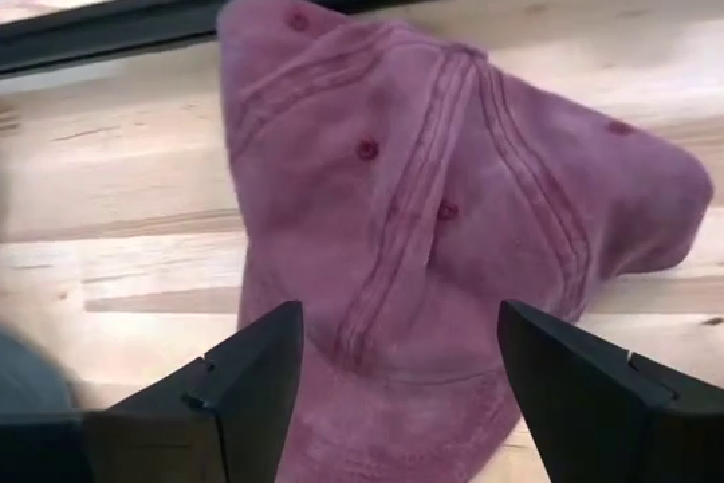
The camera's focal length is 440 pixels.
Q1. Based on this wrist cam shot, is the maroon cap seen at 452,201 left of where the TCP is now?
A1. no

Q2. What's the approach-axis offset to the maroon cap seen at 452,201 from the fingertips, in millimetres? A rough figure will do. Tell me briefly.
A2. 53 mm ahead.

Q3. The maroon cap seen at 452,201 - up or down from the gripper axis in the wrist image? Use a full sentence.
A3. Shift up, then it points at the maroon cap seen at 452,201.

